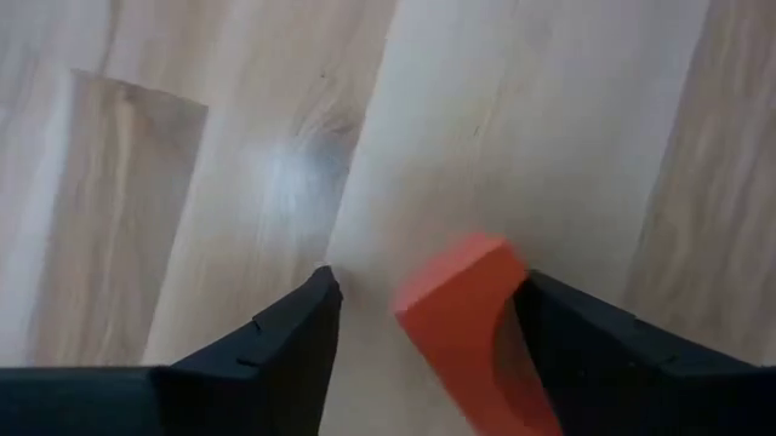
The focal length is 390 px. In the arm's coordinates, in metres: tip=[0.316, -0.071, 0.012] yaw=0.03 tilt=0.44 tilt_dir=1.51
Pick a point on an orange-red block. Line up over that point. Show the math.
Orange-red block: at (461, 321)
Spot straight below the gripper: (428, 290)
Offset right in the image: about 0.006 m
Offset up in the image: about -0.006 m
Image right, in the arm's axes = (cos(yaw), sin(yaw)) = (cos(0.03), sin(0.03)) = (1.000, 0.030)
Image up, in the arm's axes = (-sin(yaw), cos(yaw)) = (-0.030, 1.000)
Move = offset right * image right + offset up * image up = 0.006 * (1.000, 0.030) + (-0.006) * (-0.030, 1.000) = (0.006, -0.006) m
Target = tip + move = (0.316, -0.071) + (0.006, -0.006) = (0.322, -0.077) m
Distance to move = sqrt(0.006^2 + (-0.006)^2) = 0.008 m
Lined up before the move (within 0.02 m)? 0.008 < 0.02, so yes
